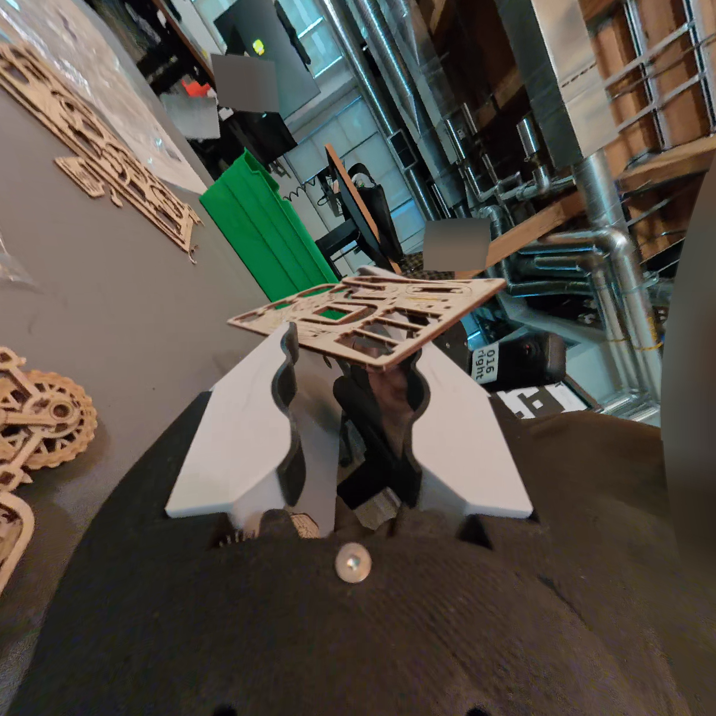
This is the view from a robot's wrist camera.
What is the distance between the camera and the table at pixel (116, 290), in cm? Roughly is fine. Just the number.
21

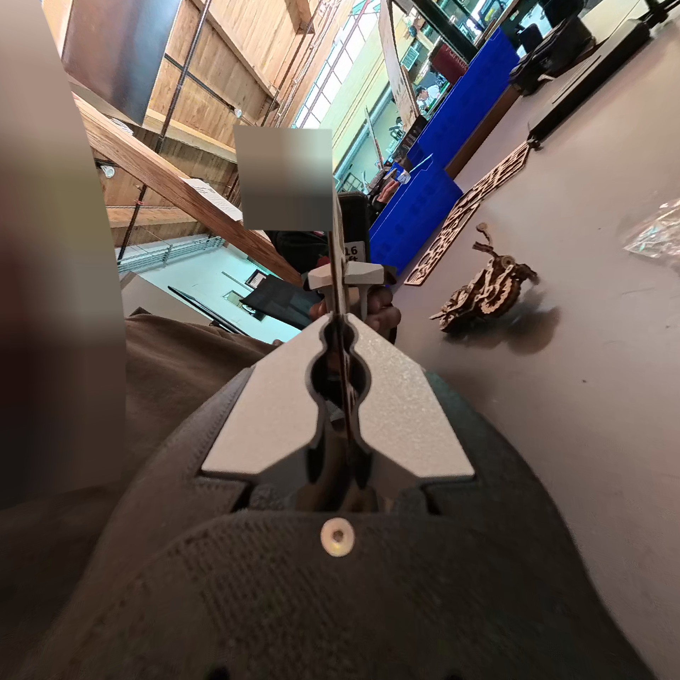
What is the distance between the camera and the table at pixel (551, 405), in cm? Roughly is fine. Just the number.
18

